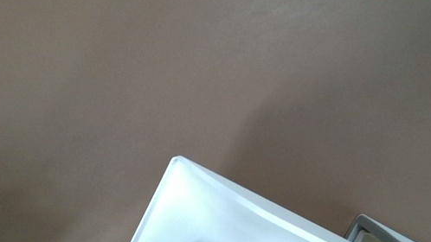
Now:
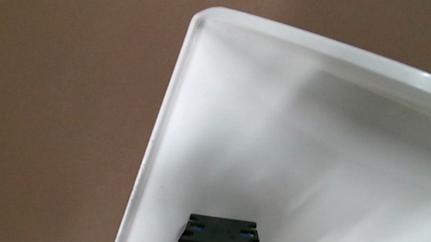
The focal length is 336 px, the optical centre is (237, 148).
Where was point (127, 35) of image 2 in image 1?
[142, 132]
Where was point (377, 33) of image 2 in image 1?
[310, 144]
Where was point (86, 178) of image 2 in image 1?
[100, 225]
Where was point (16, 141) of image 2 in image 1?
[55, 194]
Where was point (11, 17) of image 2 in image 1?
[68, 114]
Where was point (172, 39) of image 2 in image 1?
[172, 137]
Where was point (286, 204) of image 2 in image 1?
out of view
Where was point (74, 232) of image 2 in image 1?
out of view
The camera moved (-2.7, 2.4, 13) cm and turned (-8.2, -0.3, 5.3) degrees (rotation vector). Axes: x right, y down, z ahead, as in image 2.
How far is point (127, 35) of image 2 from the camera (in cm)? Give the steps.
In image 1: (142, 132)
Lens distortion: small
With the camera's turn undone = (142, 132) rotated by (8.2, 0.3, -5.3) degrees = (139, 92)
Shift in y = 92 - 35 = 57 px
Pixels from centre = 92 - 148 = -56 px
Depth = (focal length * move down - pixels from centre * move ahead) / shift = (336 * 2.4 - (-56) * 13) / 57 = (806.4 - (-728)) / 57 = 1534.4 / 57 = 26.9 cm
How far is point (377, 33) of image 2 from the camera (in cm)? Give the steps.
In image 1: (310, 144)
Lens distortion: small
With the camera's turn undone = (310, 144) rotated by (8.2, 0.3, -5.3) degrees = (310, 89)
Shift in x = 310 - 377 = -67 px
Pixels from centre = 310 - 237 = 73 px
Depth = (focal length * move right - pixels from centre * move ahead) / shift = (336 * (-2.7) - 73 * 13) / (-67) = (-907.2 - 949) / (-67) = -1856.2 / (-67) = 27.7 cm
